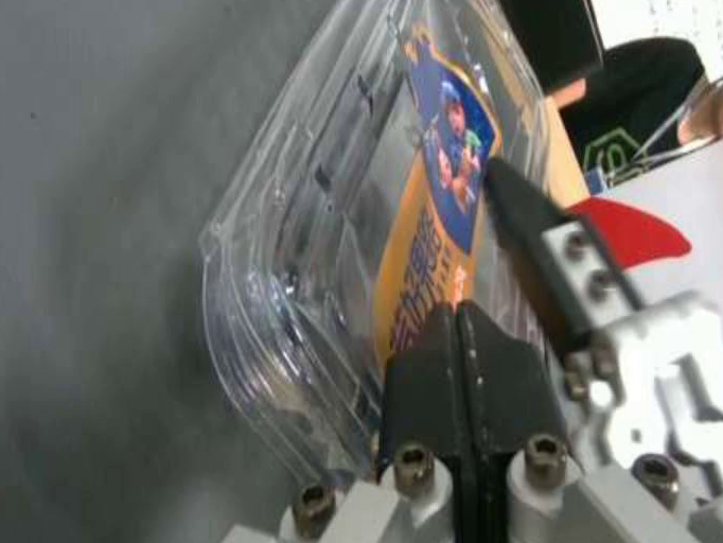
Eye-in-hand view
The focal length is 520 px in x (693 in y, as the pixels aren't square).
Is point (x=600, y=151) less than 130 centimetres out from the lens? no
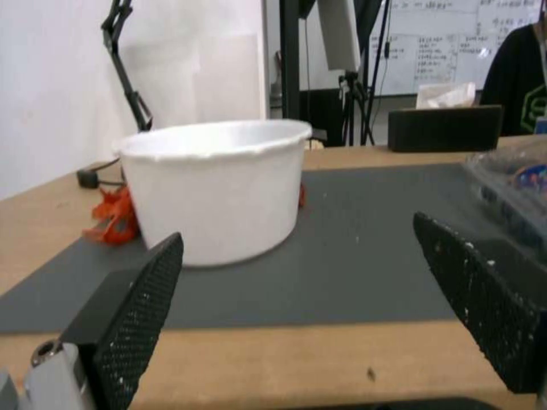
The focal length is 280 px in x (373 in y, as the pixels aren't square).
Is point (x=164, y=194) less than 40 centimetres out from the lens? yes
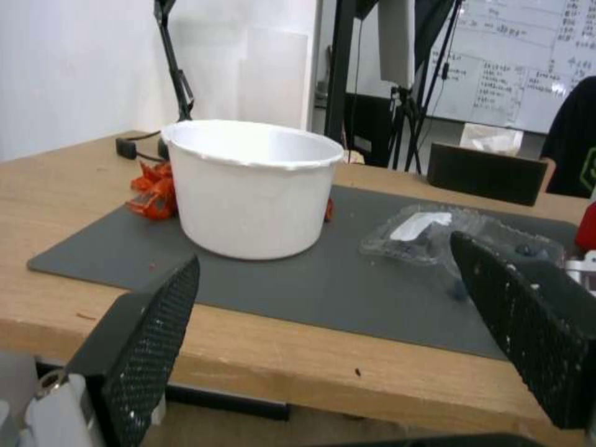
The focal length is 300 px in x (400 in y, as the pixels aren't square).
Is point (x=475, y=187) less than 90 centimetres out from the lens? yes
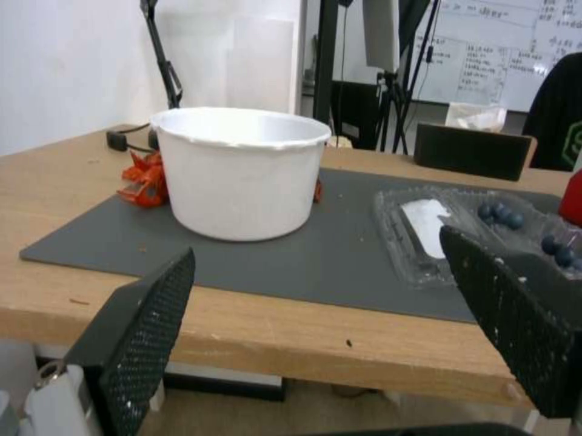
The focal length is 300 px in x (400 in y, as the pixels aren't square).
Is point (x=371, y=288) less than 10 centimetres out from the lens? no
